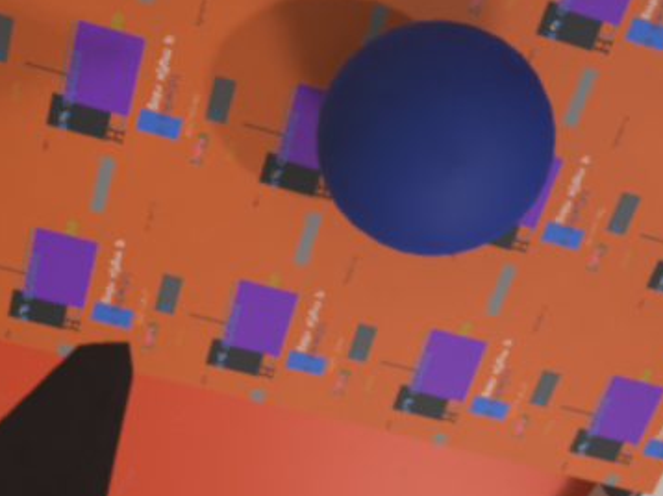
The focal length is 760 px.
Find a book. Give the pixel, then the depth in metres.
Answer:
(213,56), 0.201 metres

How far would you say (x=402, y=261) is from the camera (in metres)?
0.228

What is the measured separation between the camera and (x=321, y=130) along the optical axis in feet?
0.580

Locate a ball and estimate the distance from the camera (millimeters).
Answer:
[436,137], 157 millimeters

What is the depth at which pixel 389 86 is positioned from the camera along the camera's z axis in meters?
0.161

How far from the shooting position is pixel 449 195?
0.162m

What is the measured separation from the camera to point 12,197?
211 millimetres
